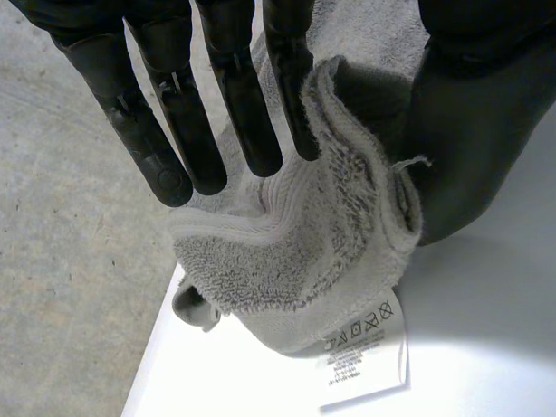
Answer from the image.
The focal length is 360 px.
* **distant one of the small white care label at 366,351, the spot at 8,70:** The spot at 8,70.
